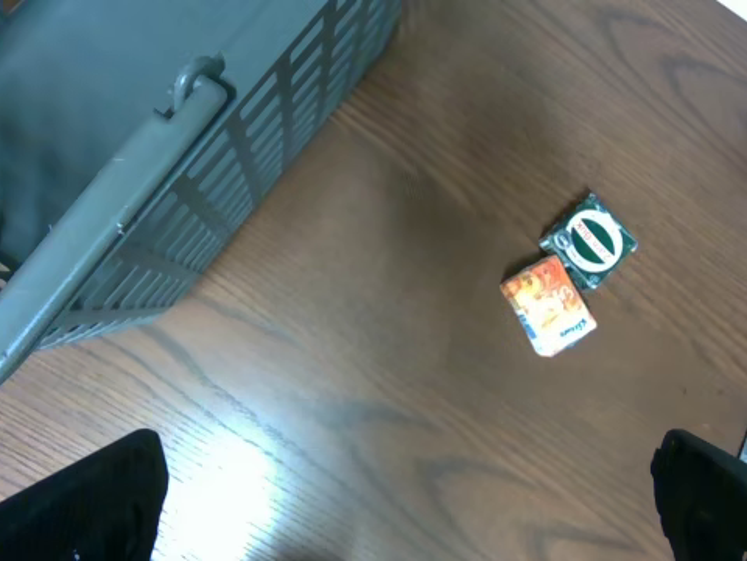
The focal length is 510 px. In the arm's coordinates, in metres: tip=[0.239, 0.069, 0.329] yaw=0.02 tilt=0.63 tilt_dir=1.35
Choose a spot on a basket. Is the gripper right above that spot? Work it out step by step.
Basket: pixel (25, 267)
Going straight down, the gripper lands at: (334, 379)
Gap right in the picture ≈ -0.113 m
Gap up in the picture ≈ 0.047 m
Picture right, in the arm's axes = (cos(yaw), sin(yaw)) = (cos(0.02), sin(0.02)) = (1.000, 0.020)
Picture up, in the arm's axes = (-sin(yaw), cos(yaw)) = (-0.020, 1.000)
Move = gap right * picture right + gap up * picture up = -0.113 * (1.000, 0.020) + 0.047 * (-0.020, 1.000) = (-0.114, 0.045) m
Target = tip + move = (0.239, 0.069) + (-0.114, 0.045) = (0.125, 0.114) m
Length of the move = sqrt((-0.114)^2 + 0.045^2) = 0.123 m
Lined up (within 0.02 m)? 0.123 >= 0.02, so no
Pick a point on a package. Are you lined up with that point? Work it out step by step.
Package: pixel (542, 293)
Going straight down, the gripper lands at: (334, 379)
Gap right in the picture ≈ 0.171 m
Gap up in the picture ≈ 0.074 m
Picture right, in the arm's axes = (cos(yaw), sin(yaw)) = (cos(0.02), sin(0.02)) = (1.000, 0.020)
Picture up, in the arm's axes = (-sin(yaw), cos(yaw)) = (-0.020, 1.000)
Move = gap right * picture right + gap up * picture up = 0.171 * (1.000, 0.020) + 0.074 * (-0.020, 1.000) = (0.170, 0.077) m
Target = tip + move = (0.239, 0.069) + (0.170, 0.077) = (0.409, 0.146) m
Length of the move = sqrt(0.170^2 + 0.077^2) = 0.187 m
Lined up (within 0.02 m)? 0.187 >= 0.02, so no
